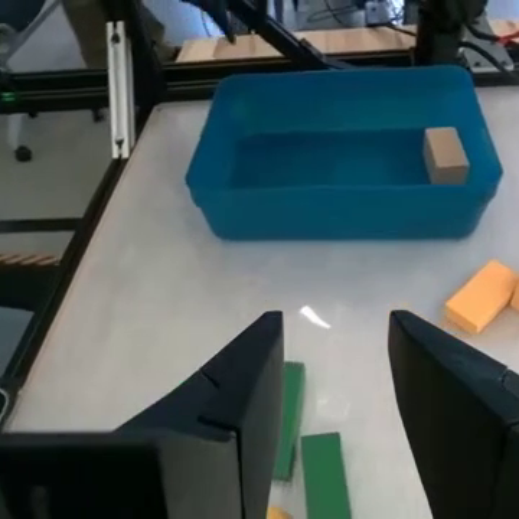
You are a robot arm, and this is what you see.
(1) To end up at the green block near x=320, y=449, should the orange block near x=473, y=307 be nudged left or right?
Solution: Left.
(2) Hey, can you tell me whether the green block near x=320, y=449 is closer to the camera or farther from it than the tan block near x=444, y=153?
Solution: Closer.
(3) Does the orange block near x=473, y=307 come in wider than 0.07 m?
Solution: No.
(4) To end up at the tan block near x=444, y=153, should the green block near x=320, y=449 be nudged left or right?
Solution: Right.
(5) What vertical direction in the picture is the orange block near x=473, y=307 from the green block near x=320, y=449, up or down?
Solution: Up.
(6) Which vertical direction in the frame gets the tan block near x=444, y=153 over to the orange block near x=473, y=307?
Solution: Down.
